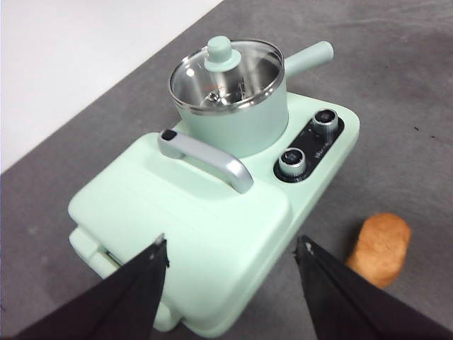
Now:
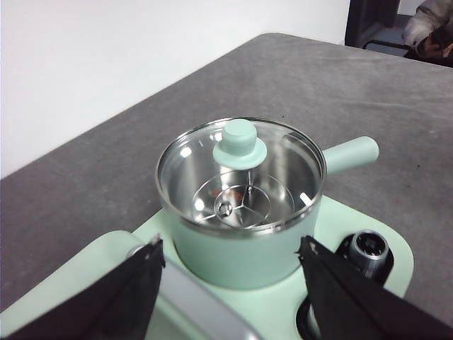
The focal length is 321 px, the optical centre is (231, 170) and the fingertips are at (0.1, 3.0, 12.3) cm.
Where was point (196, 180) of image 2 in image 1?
[202, 94]
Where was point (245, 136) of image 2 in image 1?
[222, 46]
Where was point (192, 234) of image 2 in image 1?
[199, 119]
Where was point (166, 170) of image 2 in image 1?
[177, 83]
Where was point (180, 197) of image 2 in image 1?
[190, 103]
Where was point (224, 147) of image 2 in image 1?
[210, 59]
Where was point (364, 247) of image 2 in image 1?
[321, 119]
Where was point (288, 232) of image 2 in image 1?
[259, 106]
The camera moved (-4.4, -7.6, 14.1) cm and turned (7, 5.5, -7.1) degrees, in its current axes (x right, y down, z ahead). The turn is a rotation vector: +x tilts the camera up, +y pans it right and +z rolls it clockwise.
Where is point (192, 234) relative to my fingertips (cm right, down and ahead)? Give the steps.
In image 1: (199, 119)
Lens distortion: small
Corrected for the turn = (199, 119) rotated by (-7, -5.5, 7.1) degrees = (172, 153)
Disparity in y = 153 - 234 = -81 px
Pixels from centre = 153 - 170 = -17 px
Depth = (focal length * move down - pixels from centre * move ahead) / disparity = (321 * (-7.6) - (-17) * 14.1) / (-81) = (-2439.6 - (-239.7)) / (-81) = -2199.9 / (-81) = 27.2 cm
Right of the camera = (x - centre x) * depth / focal length = (192 - 231) * 27.2 / 321 = -3.3 cm
Down from the camera = (y - centre y) * depth / focal length = (234 - 170) * 27.2 / 321 = 5.4 cm
From the fingertips = (right, down, depth) - fingertips = (-3.3, 5.4, 27.2) - (0.1, 3.0, 12.3) = (-3.4, 2.4, 14.9) cm
Would closing now pinch that exact spot? no
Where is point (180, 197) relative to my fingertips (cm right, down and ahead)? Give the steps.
In image 1: (190, 103)
Lens distortion: small
Corrected for the turn = (190, 103) rotated by (-7, -5.5, 7.1) degrees = (166, 136)
Disparity in y = 136 - 197 = -61 px
Pixels from centre = 136 - 170 = -34 px
Depth = (focal length * move down - pixels from centre * move ahead) / disparity = (321 * (-7.6) - (-34) * 14.1) / (-61) = (-2439.6 - (-479.4)) / (-61) = -1960.2 / (-61) = 32.1 cm
Right of the camera = (x - centre x) * depth / focal length = (180 - 231) * 32.1 / 321 = -5.1 cm
Down from the camera = (y - centre y) * depth / focal length = (197 - 170) * 32.1 / 321 = 2.7 cm
From the fingertips = (right, down, depth) - fingertips = (-5.1, 2.7, 32.1) - (0.1, 3.0, 12.3) = (-5.2, -0.3, 19.8) cm
Would closing now pinch that exact spot? no
